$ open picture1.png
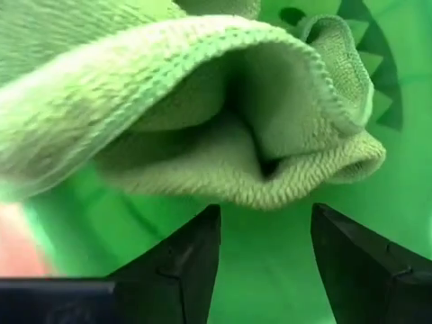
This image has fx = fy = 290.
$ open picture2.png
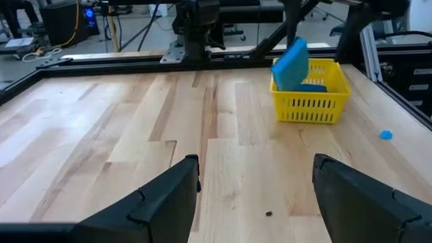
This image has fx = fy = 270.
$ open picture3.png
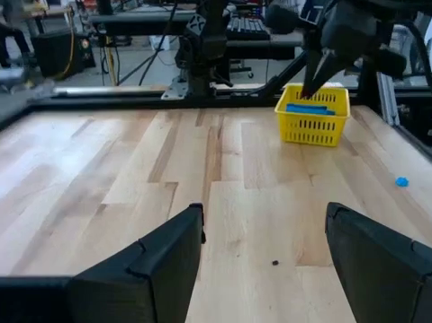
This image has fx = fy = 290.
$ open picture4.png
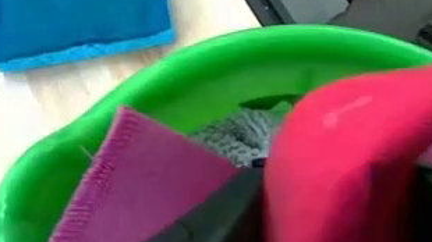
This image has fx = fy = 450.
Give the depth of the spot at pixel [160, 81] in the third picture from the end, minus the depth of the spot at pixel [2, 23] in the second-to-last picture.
-331.6 centimetres
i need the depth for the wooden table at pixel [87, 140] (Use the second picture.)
41.3 centimetres
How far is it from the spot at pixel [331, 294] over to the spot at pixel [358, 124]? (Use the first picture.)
5.3 centimetres
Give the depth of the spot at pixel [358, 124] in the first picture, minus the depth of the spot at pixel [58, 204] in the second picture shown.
-21.8 centimetres
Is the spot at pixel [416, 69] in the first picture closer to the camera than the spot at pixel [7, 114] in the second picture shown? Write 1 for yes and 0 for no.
1
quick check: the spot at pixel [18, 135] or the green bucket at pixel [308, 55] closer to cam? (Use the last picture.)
the green bucket at pixel [308, 55]
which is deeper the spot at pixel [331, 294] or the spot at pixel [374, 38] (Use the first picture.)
the spot at pixel [374, 38]
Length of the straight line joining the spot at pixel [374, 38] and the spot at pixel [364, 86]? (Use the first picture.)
4.5 centimetres
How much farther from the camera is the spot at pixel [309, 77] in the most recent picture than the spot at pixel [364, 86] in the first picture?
4.0 centimetres
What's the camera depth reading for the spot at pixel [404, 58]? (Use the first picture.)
11.9 centimetres
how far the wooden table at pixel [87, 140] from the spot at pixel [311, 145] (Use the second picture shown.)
32.3 centimetres
